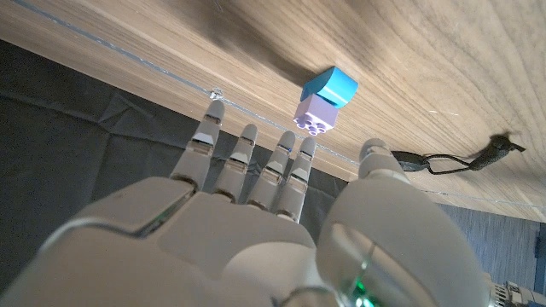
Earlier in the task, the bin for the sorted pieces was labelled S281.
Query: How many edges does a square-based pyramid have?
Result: Eight edges
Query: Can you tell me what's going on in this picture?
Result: A pale robotic hand reaches toward a couple of small toy bricks on a wooden surface, with dark fabric visible beyond the edge.
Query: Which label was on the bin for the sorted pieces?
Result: S281
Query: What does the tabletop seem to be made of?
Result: It seems to be made of light-coloured wood with a visible grain.
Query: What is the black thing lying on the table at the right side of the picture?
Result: It looks like a short black cable or cord with a loop in it.
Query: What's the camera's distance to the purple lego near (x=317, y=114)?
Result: 18 centimeters
